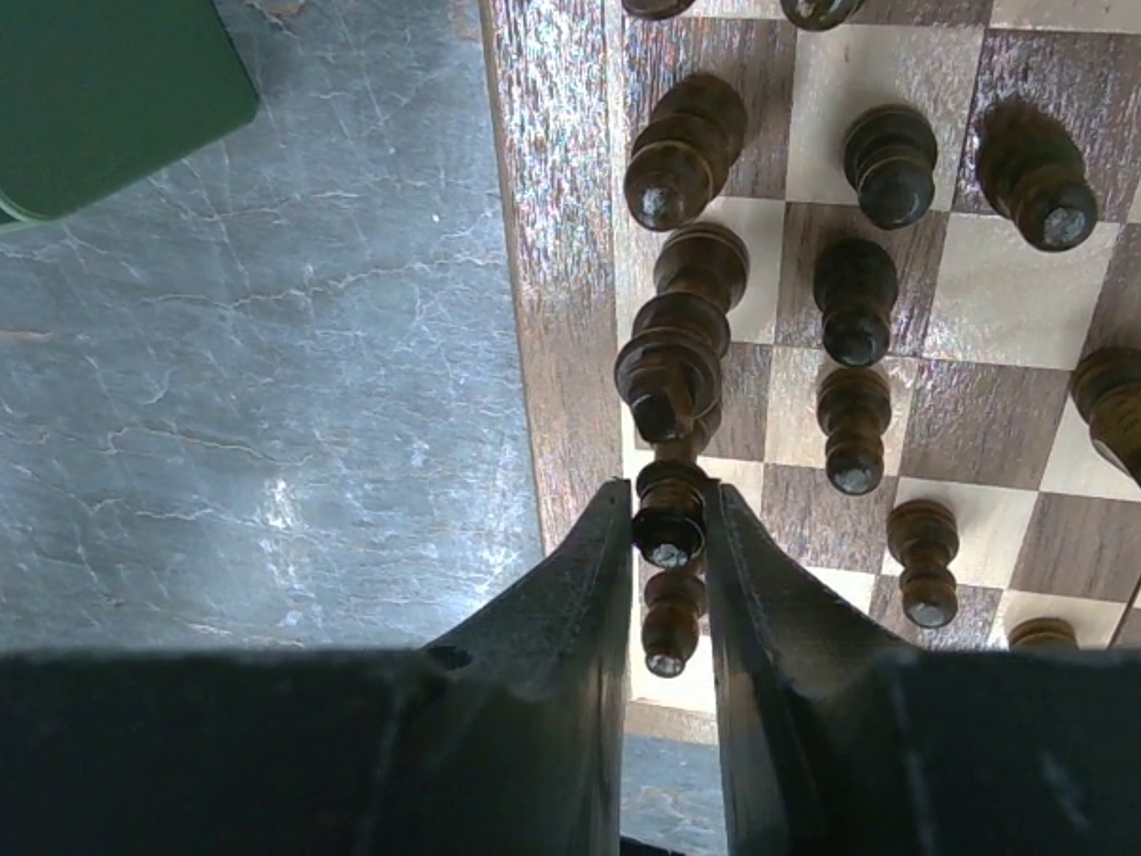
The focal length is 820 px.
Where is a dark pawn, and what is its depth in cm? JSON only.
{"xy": [852, 280], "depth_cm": 14.5}
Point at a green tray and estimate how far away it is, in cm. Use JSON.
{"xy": [63, 70], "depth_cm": 13.6}
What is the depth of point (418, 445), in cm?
23.2
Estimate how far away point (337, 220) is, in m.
0.196
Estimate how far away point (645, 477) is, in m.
0.146
